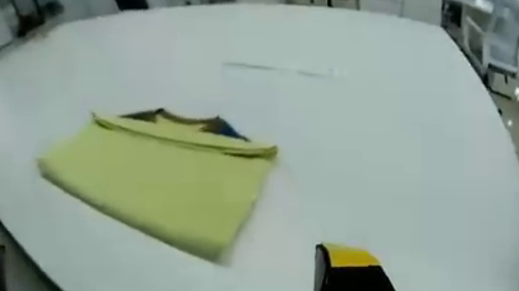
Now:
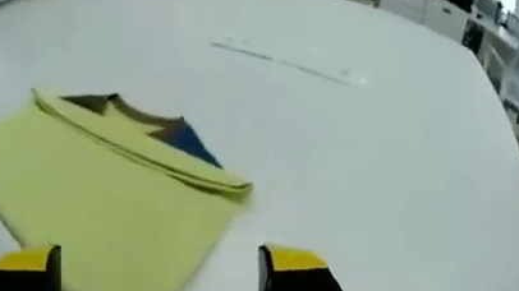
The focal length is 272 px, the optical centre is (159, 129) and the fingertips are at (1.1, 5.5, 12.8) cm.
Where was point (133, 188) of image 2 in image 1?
[197, 164]
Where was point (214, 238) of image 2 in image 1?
[259, 186]
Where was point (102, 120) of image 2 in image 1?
[158, 126]
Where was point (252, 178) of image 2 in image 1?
[275, 144]
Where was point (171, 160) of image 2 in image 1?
[220, 142]
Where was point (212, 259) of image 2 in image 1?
[262, 200]
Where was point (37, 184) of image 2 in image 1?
[120, 176]
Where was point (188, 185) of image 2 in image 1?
[234, 156]
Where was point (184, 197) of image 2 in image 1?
[233, 163]
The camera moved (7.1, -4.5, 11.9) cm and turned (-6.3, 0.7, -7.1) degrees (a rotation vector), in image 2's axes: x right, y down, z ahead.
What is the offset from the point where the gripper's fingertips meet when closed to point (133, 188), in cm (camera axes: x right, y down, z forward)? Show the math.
Same point in image 1: (197, 164)
Lens distortion: small
Without the rotation = (197, 164) rotated by (6.3, -0.7, 7.1) degrees = (191, 138)
Disparity in x = 191 - 133 = 58 px
Pixels from centre = 191 - 159 = 32 px
Depth = (focal length * move right - pixels from centre * move ahead) / disparity = (272 * 7.1 - 32 * 11.9) / 58 = (1931.2 - 380.8) / 58 = 1550.4 / 58 = 26.7 cm
Right of the camera = (x - centre x) * depth / focal length = (133 - 159) * 26.7 / 272 = -2.6 cm
Down from the camera = (y - centre y) * depth / focal length = (188 - 129) * 26.7 / 272 = 5.8 cm
From the fingertips = (right, down, depth) - fingertips = (-2.6, 5.8, 26.7) - (1.1, 5.5, 12.8) = (-3.7, 0.3, 13.9) cm
Would closing now pinch that exact spot? no
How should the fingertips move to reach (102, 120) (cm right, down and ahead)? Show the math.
Same point in image 1: (158, 126)
Lens distortion: small
Without the rotation = (158, 126) rotated by (6.3, -0.7, 7.1) degrees = (157, 96)
Disparity in x = 157 - 102 = 55 px
Pixels from centre = 157 - 159 = -2 px
Depth = (focal length * move right - pixels from centre * move ahead) / disparity = (272 * 7.1 - (-2) * 11.9) / 55 = (1931.2 - (-23.8)) / 55 = 1955 / 55 = 35.5 cm
Right of the camera = (x - centre x) * depth / focal length = (102 - 159) * 35.5 / 272 = -7.4 cm
Down from the camera = (y - centre y) * depth / focal length = (120 - 129) * 35.5 / 272 = -1.2 cm
From the fingertips = (right, down, depth) - fingertips = (-7.4, -1.2, 35.5) - (1.1, 5.5, 12.8) = (-8.5, -6.7, 22.7) cm
Would closing now pinch that exact spot? no
